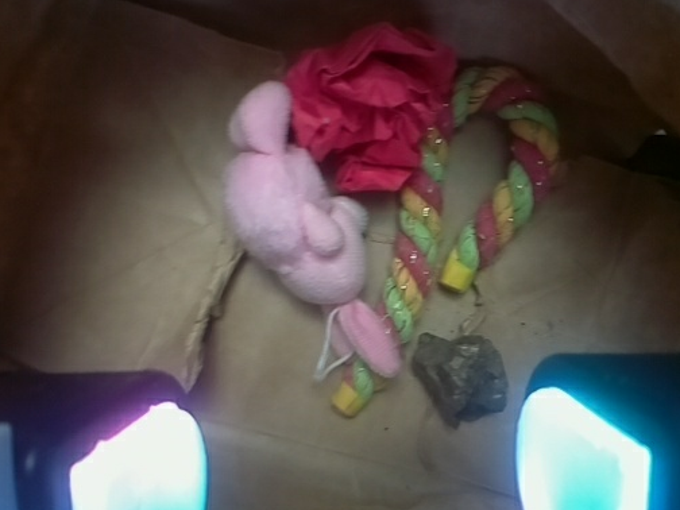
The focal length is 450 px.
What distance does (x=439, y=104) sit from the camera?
147 mm

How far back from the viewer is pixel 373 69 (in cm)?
14.2

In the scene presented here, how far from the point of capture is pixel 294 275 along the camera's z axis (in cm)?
15.7

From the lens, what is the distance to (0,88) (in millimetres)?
157

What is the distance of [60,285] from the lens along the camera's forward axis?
7.08 inches

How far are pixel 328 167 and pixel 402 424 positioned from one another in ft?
0.376

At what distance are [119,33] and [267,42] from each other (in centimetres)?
6.4

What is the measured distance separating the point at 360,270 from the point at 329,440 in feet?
0.270

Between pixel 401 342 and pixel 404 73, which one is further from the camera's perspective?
pixel 401 342

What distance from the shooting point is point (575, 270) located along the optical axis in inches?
7.41

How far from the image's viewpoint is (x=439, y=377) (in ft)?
0.563

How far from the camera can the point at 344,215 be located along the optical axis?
0.526 ft

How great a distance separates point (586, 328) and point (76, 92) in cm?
24.3

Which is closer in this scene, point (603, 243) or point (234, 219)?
point (234, 219)

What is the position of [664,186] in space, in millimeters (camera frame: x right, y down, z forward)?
(133, -28, 175)

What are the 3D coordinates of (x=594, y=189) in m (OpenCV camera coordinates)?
(0.107, -0.027, 0.183)

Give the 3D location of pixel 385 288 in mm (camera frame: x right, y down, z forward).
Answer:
(18, 13, 182)

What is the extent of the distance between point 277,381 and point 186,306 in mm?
49

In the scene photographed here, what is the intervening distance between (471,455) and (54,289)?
0.191m

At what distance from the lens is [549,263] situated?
0.188 metres
